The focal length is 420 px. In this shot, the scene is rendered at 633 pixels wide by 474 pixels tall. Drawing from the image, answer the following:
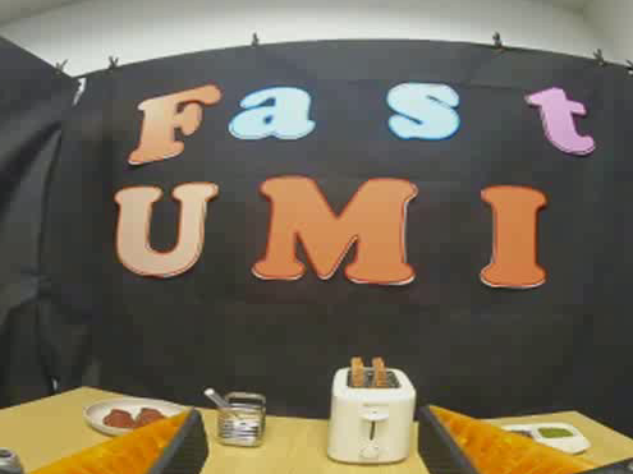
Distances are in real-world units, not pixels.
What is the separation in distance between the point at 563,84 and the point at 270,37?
3.346 ft

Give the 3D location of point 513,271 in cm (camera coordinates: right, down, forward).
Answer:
(45.9, 8.4, 89.7)

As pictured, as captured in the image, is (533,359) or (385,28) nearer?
(533,359)

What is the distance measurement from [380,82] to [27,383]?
146.1 cm

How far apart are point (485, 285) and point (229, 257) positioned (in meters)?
0.620

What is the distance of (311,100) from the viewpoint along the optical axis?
1.076 m

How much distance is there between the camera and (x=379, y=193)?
0.991 meters

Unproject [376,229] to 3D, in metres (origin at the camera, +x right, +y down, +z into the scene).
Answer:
(0.141, -0.022, 0.974)

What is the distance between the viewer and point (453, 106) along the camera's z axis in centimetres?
100.5

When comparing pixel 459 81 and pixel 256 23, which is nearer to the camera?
pixel 459 81

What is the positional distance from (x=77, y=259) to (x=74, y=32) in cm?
137.7

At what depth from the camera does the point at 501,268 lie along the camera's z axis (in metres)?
0.902

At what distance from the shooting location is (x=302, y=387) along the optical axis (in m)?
0.927

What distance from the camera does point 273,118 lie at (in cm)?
108.2

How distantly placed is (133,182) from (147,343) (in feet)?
1.719

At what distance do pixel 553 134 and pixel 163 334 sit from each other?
46.84 inches

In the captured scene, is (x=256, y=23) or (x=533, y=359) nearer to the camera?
(x=533, y=359)

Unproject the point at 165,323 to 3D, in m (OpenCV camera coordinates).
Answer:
(-0.393, 0.256, 1.021)

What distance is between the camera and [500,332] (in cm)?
87.6

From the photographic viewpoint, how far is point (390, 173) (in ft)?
3.275

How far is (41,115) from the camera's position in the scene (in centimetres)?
114.2
